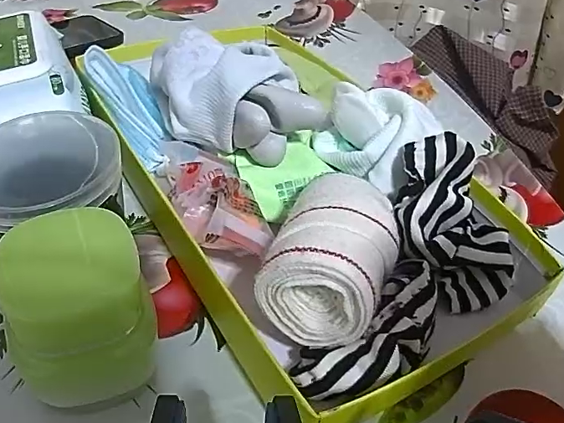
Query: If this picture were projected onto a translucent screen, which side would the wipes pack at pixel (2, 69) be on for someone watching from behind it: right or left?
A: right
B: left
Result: A
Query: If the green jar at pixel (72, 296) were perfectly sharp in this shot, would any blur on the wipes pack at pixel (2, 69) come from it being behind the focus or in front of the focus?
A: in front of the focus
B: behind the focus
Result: B
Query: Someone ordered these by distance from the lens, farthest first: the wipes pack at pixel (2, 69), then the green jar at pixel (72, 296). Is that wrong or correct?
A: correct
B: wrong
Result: A
